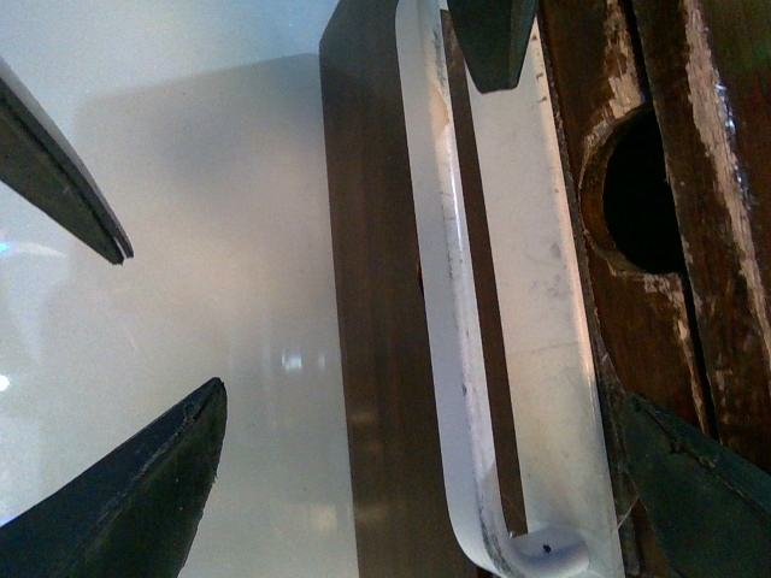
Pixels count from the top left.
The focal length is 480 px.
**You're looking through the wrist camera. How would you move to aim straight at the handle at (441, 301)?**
6 millimeters to the right, then 9 millimeters up

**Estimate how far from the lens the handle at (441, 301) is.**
around 118 millimeters

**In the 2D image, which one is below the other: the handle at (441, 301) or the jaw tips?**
the jaw tips

